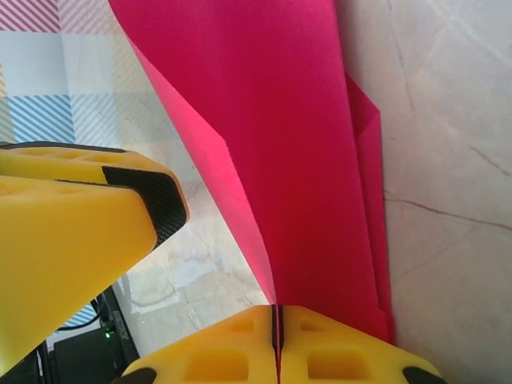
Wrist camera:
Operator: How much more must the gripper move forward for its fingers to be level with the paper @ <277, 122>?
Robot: 1.3 cm
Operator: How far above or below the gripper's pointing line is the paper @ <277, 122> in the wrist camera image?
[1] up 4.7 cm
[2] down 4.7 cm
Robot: [1] up 4.7 cm
